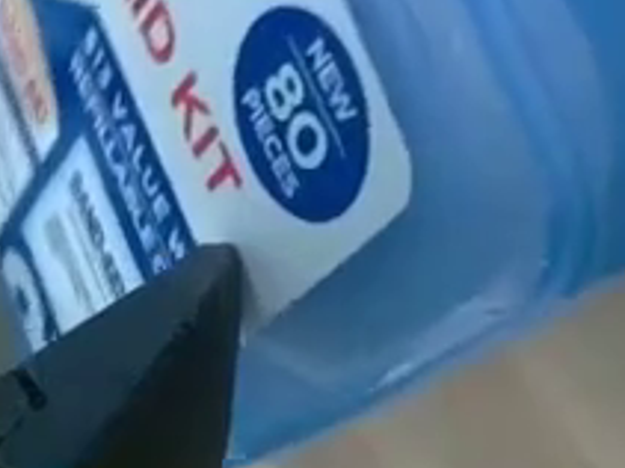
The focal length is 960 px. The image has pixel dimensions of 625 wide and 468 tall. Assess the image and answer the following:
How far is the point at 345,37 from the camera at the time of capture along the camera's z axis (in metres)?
0.096

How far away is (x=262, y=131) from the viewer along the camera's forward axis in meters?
0.109

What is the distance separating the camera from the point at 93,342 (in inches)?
3.25

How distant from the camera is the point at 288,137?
0.106 m

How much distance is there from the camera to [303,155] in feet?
0.345

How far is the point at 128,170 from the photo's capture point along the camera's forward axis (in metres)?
0.133

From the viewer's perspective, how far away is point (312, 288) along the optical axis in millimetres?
110

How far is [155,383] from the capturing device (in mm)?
78

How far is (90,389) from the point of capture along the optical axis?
74mm
